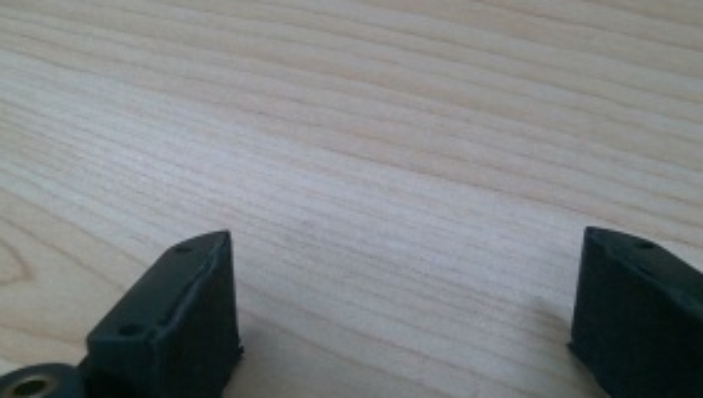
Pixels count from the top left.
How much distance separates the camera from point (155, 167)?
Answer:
It's roughly 5.6 inches from the lens.
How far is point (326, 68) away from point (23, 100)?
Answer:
Just about 3.4 inches.
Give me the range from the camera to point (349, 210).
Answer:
Roughly 5.3 inches.
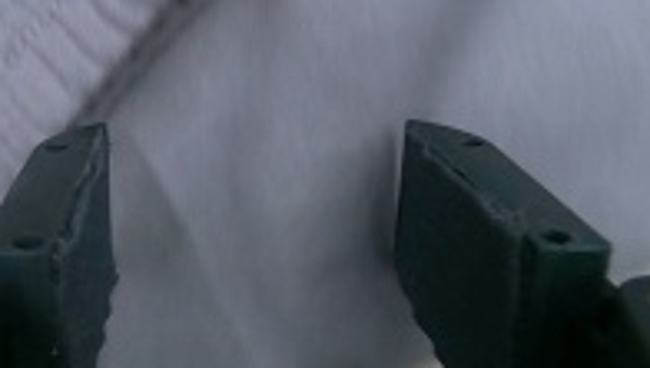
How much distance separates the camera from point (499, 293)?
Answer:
It's roughly 3.2 inches from the lens.
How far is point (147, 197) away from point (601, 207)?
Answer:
Just about 3.3 inches.
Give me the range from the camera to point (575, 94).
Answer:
Roughly 5.3 inches.
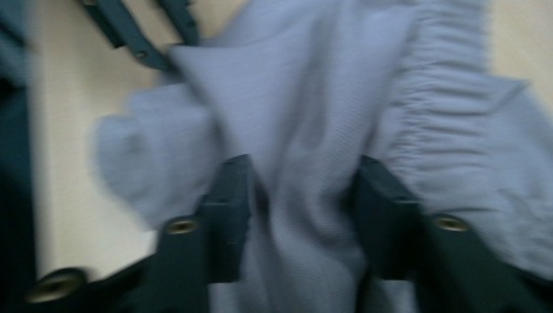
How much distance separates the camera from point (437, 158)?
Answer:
It's roughly 5.9 inches from the lens.
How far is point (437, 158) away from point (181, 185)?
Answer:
Just about 5.3 inches.
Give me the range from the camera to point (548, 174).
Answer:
Roughly 6.8 inches.
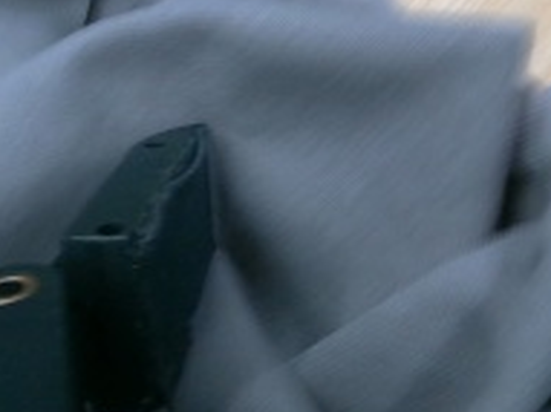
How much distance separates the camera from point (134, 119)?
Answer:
It's roughly 4.1 inches from the lens.
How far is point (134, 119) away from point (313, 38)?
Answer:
Just about 1.3 inches.
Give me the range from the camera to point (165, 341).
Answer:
Roughly 3.1 inches.
